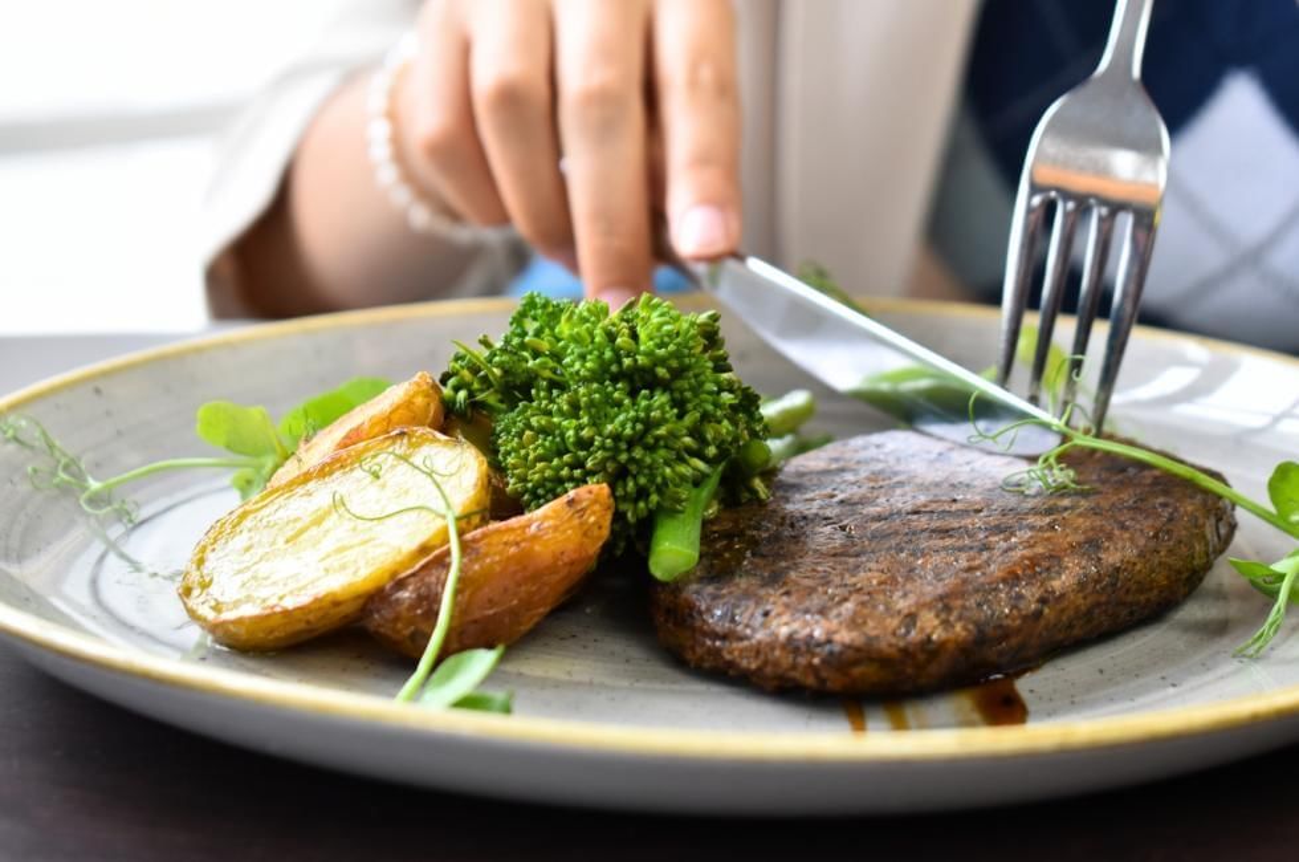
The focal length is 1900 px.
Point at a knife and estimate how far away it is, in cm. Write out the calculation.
Location: (863, 350)
Edge pixels: (691, 265), (1054, 446)
Size in the image = sqrt((1054 - 691)**2 + (446 - 265)**2) = 406 px
Actual size ~ 9.0 cm
Depth = focal length * actual size / size in the image = 1900 * 9.0 / 406 = 42.1 cm
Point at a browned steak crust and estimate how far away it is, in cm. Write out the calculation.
Location: (933, 566)
Edge pixels: (651, 602), (1232, 527)
Size in the image = sqrt((1232 - 651)**2 + (602 - 527)**2) = 586 px
Actual size ~ 10.3 cm
Depth = focal length * actual size / size in the image = 1900 * 10.3 / 586 = 33.4 cm
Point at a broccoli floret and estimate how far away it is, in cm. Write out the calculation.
Location: (611, 405)
Edge pixels: (444, 373), (765, 434)
Size in the image = sqrt((765 - 444)**2 + (434 - 373)**2) = 327 px
Actual size ~ 5.9 cm
Depth = focal length * actual size / size in the image = 1900 * 5.9 / 327 = 34.3 cm
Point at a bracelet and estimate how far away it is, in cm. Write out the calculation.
Location: (387, 150)
Edge pixels: (385, 55), (422, 232)
Size in the image = sqrt((422 - 385)**2 + (232 - 55)**2) = 181 px
Actual size ~ 5.6 cm
Depth = focal length * actual size / size in the image = 1900 * 5.6 / 181 = 58.8 cm
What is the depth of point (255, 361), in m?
0.442
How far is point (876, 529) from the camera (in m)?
0.345
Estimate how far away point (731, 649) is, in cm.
31.5
